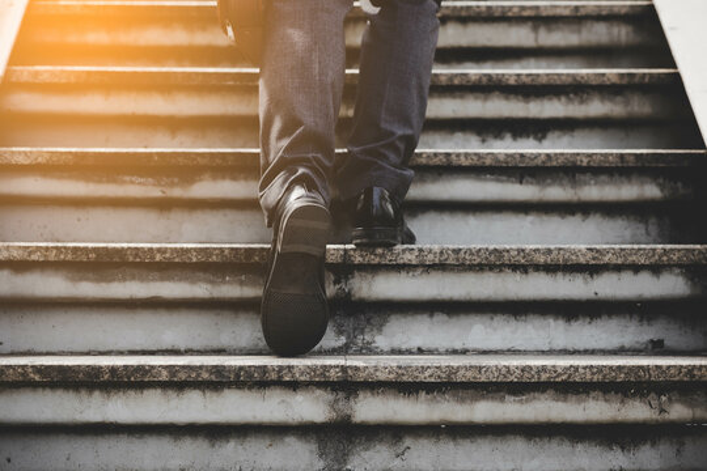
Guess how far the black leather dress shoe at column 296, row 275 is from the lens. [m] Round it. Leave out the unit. 1.5
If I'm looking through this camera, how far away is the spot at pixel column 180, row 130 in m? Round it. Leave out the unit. 2.0
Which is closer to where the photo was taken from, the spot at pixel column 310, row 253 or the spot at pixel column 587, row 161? spot at pixel column 310, row 253
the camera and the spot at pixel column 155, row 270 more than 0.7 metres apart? yes
